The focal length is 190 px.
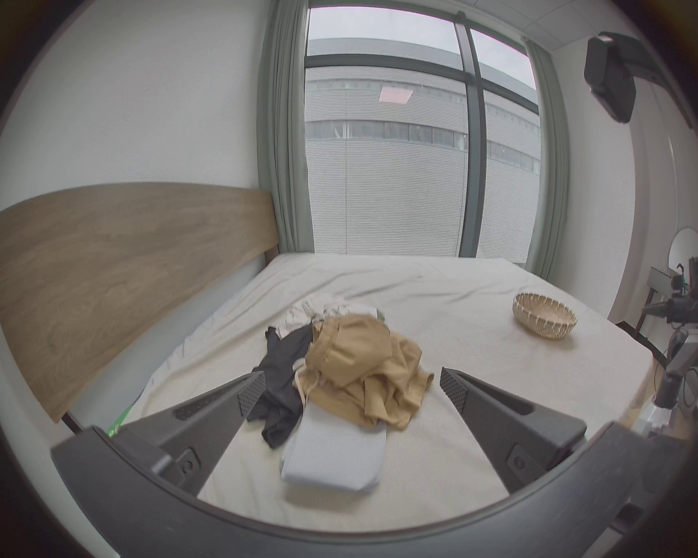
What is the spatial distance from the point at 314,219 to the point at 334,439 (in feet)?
4.714

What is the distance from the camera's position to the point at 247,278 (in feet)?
3.451

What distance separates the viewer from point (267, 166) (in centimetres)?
117.2

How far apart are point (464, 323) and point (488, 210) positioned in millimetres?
1303

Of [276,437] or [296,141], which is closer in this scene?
[276,437]

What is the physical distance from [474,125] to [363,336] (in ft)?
6.152

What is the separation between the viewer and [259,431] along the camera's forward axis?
0.845ft

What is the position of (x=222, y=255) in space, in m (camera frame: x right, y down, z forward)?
(-0.546, -0.103, 0.730)

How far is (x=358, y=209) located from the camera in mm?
1439

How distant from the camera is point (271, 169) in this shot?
117.1cm

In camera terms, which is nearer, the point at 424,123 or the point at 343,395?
the point at 343,395

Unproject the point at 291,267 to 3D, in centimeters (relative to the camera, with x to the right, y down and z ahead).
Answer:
(-34.0, -6.7, 110.7)

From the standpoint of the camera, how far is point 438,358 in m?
0.455

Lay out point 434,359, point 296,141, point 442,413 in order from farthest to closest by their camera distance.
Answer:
1. point 296,141
2. point 434,359
3. point 442,413

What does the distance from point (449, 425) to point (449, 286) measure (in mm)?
704

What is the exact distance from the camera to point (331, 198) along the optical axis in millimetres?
1407

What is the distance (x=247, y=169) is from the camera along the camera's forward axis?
1.020 m

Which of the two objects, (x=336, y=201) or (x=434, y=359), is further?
(x=336, y=201)

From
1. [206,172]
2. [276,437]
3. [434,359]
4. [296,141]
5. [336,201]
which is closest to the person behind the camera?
[276,437]

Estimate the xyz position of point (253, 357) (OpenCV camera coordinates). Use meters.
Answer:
(-0.250, 0.210, 0.447)

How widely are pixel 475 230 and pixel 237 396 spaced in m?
1.773

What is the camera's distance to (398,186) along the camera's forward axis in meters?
1.374

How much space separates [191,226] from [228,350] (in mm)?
457
